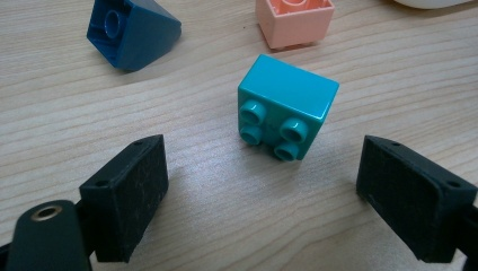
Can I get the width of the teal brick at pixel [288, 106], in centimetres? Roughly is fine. 3 centimetres
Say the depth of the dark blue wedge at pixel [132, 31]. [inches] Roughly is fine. 5 inches
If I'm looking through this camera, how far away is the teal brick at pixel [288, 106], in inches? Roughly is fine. 3 inches
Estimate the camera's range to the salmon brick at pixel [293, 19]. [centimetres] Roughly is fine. 12 centimetres
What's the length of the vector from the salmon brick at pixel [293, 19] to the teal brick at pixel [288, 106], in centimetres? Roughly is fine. 6 centimetres
